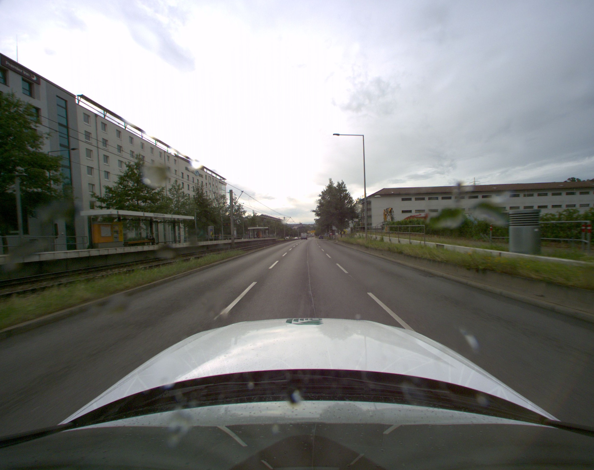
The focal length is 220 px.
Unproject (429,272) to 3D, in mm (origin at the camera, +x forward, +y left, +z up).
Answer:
(8764, -5047, -1530)

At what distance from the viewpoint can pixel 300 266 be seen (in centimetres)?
1118

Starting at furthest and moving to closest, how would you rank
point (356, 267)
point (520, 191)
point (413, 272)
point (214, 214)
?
1. point (520, 191)
2. point (214, 214)
3. point (356, 267)
4. point (413, 272)

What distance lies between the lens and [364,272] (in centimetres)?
929

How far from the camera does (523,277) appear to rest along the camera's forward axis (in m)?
5.52

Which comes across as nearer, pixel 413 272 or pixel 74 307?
pixel 74 307

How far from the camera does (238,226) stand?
74.1m

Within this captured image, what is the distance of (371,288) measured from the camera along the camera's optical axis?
21.1ft

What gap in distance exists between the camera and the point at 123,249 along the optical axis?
1578 centimetres

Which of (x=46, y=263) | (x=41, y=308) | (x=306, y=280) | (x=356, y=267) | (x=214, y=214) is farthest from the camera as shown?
(x=214, y=214)

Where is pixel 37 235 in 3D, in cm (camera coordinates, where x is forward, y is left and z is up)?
(2941, 3489, -26)

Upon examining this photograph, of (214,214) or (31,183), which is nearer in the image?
(31,183)

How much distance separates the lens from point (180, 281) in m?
7.91

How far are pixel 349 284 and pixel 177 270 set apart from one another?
22.7 ft

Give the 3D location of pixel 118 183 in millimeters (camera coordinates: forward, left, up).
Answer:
(34165, 28117, 7638)

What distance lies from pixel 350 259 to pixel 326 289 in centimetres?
791

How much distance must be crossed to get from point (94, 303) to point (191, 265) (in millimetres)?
5869

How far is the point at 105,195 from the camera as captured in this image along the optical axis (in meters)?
37.7

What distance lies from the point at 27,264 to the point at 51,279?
3316 mm

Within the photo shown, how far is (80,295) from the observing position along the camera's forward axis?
5.30m

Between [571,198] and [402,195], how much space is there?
4593 centimetres

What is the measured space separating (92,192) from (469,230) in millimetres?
50216

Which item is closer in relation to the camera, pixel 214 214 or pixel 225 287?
pixel 225 287
